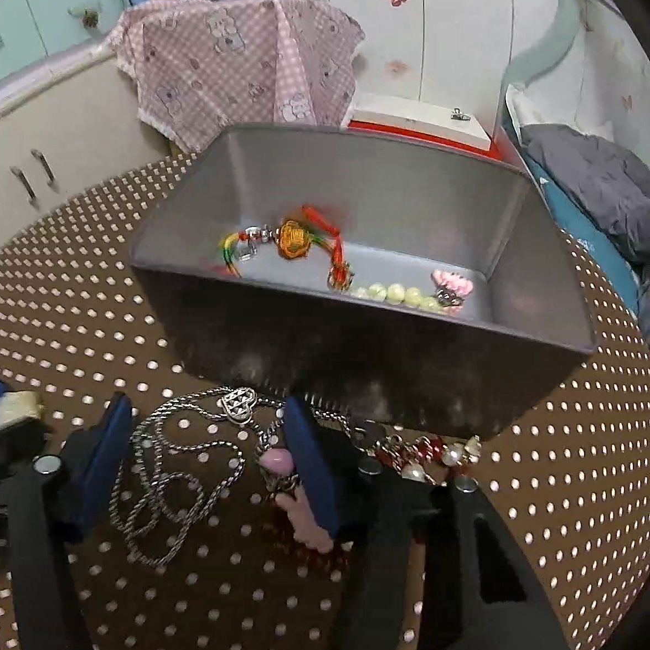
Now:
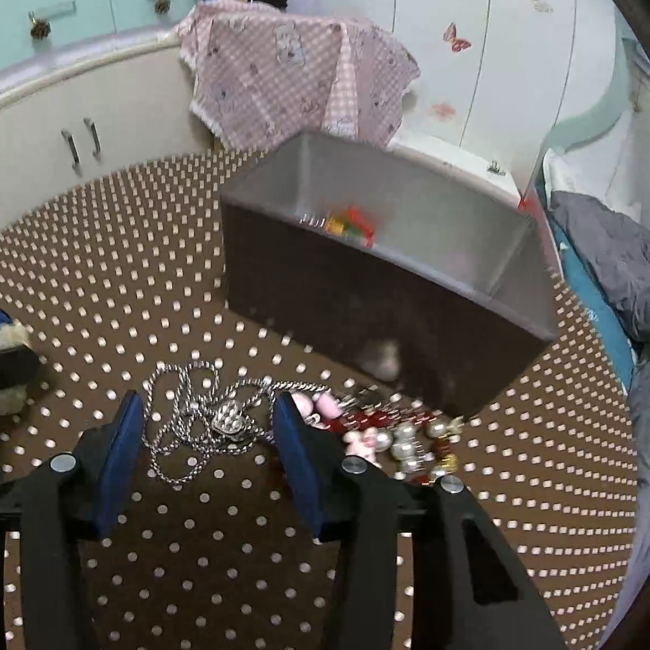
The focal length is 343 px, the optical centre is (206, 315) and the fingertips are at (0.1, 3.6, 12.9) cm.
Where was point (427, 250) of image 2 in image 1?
[407, 235]
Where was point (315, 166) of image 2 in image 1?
[253, 167]
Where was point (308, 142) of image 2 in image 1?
[237, 140]
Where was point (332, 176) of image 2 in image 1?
[278, 175]
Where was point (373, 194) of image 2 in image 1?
[334, 184]
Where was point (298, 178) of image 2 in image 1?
[235, 186]
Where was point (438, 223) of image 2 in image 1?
[416, 204]
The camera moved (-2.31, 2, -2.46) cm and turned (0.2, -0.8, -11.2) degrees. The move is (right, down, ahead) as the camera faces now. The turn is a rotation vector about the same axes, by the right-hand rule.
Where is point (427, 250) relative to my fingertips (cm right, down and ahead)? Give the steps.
Match in image 1: (407, 235)
Lens distortion: too large to triangulate
Depth ~ 17.3 cm
Right of the camera ~ 13.4 cm
Down from the camera ~ -3.9 cm
Offset = (right, down, depth) - fingertips = (13.4, -3.9, 17.3) - (0.1, 3.6, 12.9) = (13.3, -7.5, 4.4) cm
Between the fingers? no
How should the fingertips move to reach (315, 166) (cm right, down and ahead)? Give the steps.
Match in image 1: (253, 167)
Lens distortion: too large to triangulate
Depth ~ 18.2 cm
Right of the camera ~ 6.5 cm
Down from the camera ~ -8.8 cm
Offset = (right, down, depth) - fingertips = (6.5, -8.8, 18.2) - (0.1, 3.6, 12.9) = (6.4, -12.4, 5.3) cm
Between the fingers? no
